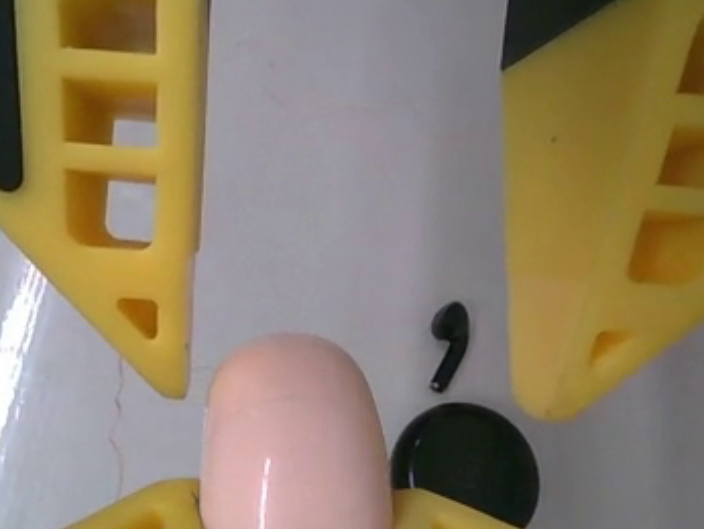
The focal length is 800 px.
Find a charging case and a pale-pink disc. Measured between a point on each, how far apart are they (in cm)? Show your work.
Charging case: at (466, 464), depth: about 26.0 cm
Pale-pink disc: at (296, 438), depth: about 7.7 cm
Offset across the image: about 7.8 cm
Depth offset = 26.0 - 7.7 = 18.3 cm
Straight-line distance = sqrt(offset across the image^2 + depth offset^2) = sqrt(7.8^2 + 18.3^2) = 19.9 cm
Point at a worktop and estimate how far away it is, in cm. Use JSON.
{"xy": [320, 123], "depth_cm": 32.8}
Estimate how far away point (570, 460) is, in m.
0.280
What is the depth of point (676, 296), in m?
0.101
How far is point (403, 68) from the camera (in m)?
0.339
